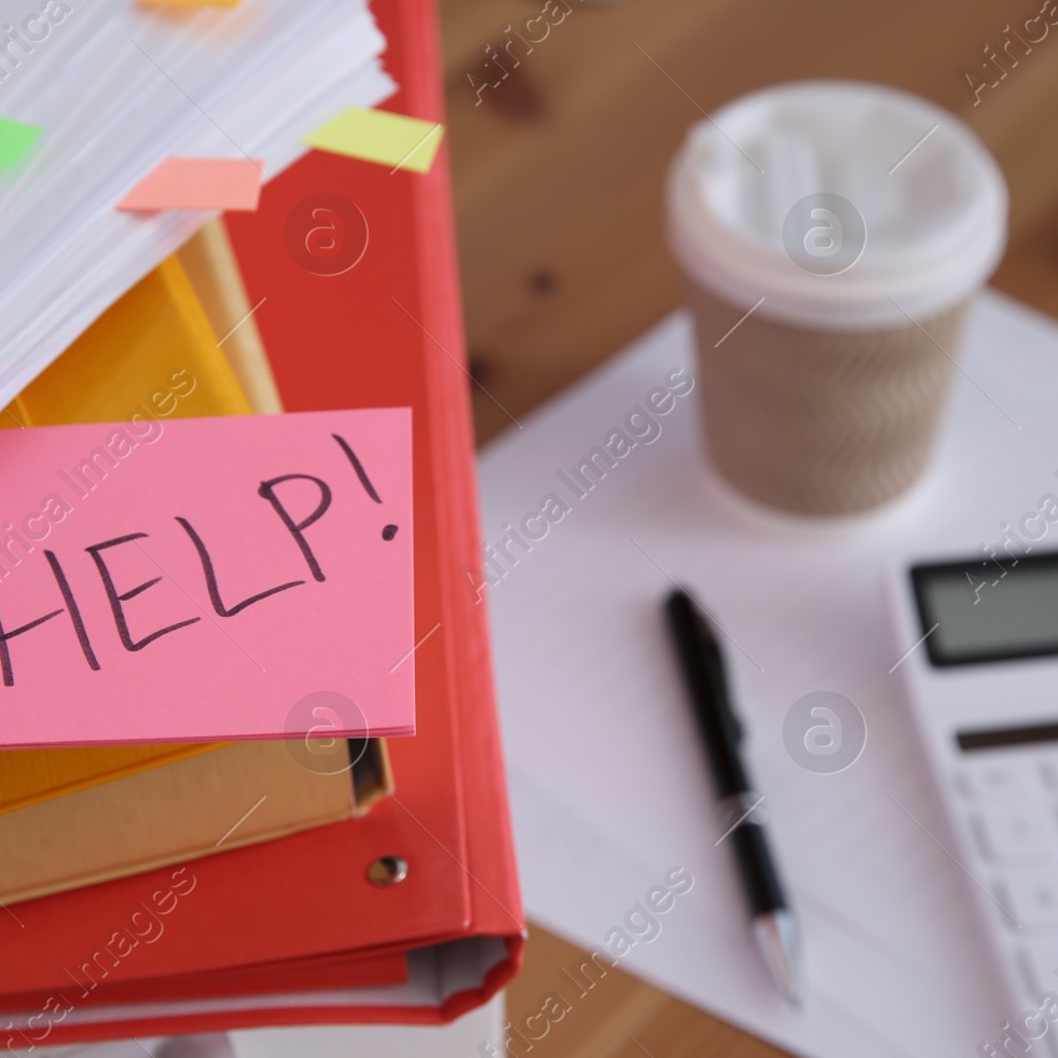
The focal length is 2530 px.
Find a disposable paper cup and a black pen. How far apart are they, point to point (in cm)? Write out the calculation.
Disposable paper cup: pixel (831, 287), depth ≈ 60.2 cm
Black pen: pixel (734, 789), depth ≈ 61.1 cm
Difference in the image plane ≈ 12.3 cm
Depth difference = 61.1 − 60.2 = 0.9 cm
Distance = √(difference in the image plane² + depth difference²) = √(12.3² + 0.9²) = 12.3 cm
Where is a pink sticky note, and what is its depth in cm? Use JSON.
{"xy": [183, 583], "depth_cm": 46.2}
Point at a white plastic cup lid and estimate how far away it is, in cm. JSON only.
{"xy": [838, 207], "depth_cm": 63.5}
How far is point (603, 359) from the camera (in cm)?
72.5
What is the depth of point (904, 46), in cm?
81.1
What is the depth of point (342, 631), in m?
0.454
